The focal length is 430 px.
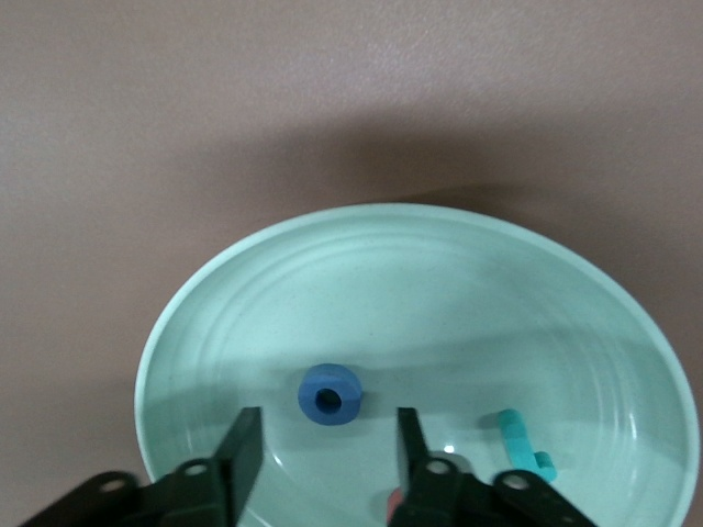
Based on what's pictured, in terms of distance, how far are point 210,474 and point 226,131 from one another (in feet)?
0.353

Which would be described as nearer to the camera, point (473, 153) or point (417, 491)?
point (417, 491)

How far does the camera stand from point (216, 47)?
13.7 centimetres

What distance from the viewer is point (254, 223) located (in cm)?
15.6

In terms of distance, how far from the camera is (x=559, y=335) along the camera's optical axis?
14.6cm

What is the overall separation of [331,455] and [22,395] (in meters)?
0.150

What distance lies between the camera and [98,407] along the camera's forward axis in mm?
197

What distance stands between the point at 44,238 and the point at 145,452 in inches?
3.72

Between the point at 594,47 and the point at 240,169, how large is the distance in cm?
11.8

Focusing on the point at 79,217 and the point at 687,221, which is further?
the point at 79,217

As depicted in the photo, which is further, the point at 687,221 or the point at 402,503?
the point at 687,221

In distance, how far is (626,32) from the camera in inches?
4.82

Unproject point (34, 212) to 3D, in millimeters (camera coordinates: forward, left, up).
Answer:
(166, 126, 22)

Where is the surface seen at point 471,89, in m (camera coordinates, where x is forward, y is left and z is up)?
(0.132, -0.036, 0.056)

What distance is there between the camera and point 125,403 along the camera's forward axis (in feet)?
0.635

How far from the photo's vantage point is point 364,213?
0.397ft

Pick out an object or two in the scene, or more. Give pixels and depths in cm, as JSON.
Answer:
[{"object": "green plate", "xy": [439, 296], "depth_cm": 15.1}]

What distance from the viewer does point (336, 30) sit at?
13.1 cm
